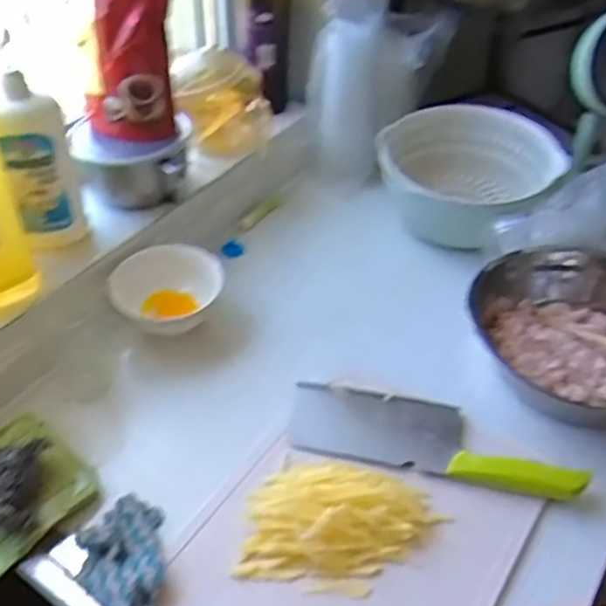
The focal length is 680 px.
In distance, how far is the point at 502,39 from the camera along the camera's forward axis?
99.0 cm

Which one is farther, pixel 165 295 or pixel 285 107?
pixel 285 107

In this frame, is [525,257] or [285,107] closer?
[525,257]

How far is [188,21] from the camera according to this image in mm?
1035

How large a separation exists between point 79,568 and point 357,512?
0.250 meters

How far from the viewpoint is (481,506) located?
25.04 inches

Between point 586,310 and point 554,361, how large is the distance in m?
0.103

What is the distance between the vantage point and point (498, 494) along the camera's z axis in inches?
25.32

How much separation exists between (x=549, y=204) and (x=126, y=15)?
0.529 metres

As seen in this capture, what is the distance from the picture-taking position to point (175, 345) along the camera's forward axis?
2.535 feet

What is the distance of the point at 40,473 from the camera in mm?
621

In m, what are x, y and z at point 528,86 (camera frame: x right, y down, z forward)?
(0.357, -0.345, 1.110)

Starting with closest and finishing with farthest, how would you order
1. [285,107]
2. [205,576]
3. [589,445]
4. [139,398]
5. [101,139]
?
[205,576], [589,445], [139,398], [101,139], [285,107]

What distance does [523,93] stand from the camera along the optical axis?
1.150m

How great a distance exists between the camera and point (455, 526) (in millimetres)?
619

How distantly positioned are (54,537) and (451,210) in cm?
59.0

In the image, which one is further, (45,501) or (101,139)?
(101,139)

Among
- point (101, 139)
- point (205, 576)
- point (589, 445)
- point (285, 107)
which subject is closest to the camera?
point (205, 576)

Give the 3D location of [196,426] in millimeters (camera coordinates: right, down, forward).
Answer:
(-123, 142, 774)

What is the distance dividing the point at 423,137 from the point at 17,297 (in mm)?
605

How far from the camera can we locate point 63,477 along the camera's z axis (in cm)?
62.8

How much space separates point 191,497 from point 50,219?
35.4 centimetres

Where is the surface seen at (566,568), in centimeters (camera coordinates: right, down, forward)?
(23.3, 23.6, 61.7)
